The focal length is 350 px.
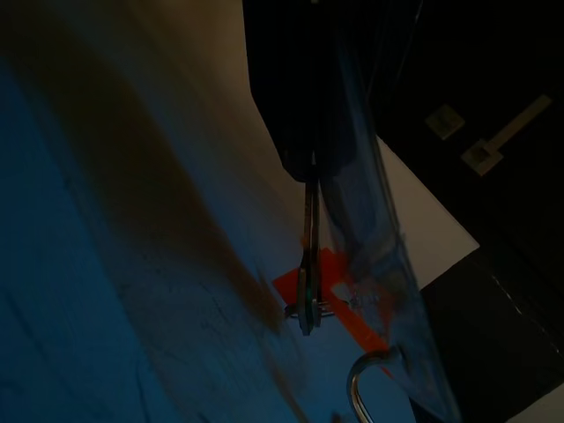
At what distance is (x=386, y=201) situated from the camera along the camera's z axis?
66 millimetres

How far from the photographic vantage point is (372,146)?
0.208ft

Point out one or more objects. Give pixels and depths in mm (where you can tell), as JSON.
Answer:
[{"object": "hook", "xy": [354, 382]}, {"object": "key", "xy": [307, 265], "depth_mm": 105}]

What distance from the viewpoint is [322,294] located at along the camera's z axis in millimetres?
104
